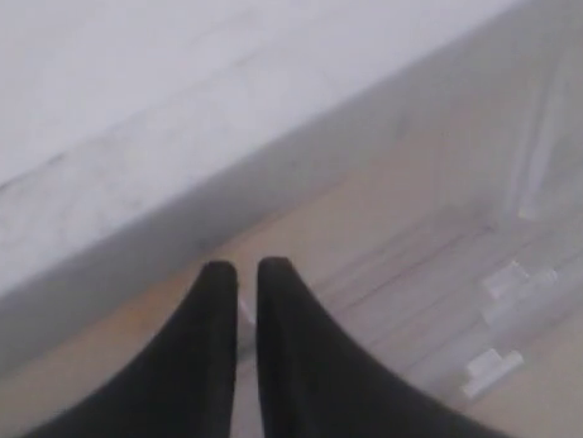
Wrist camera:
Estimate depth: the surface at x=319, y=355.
3.3 inches.

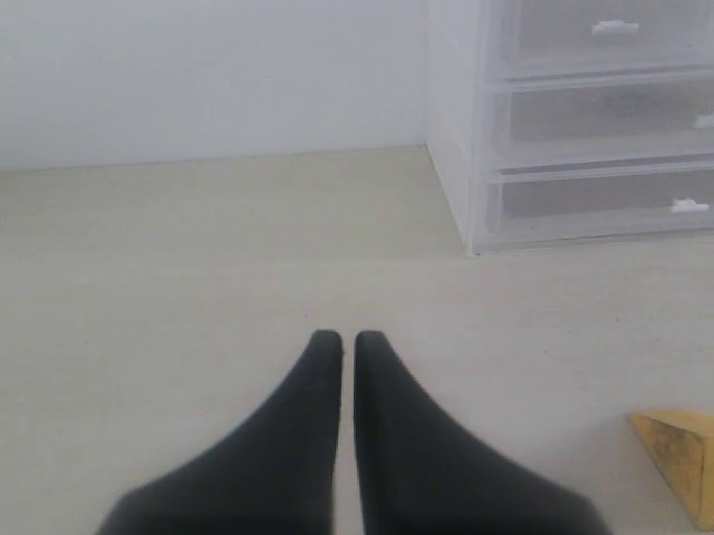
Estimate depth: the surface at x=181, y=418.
13.9 inches.

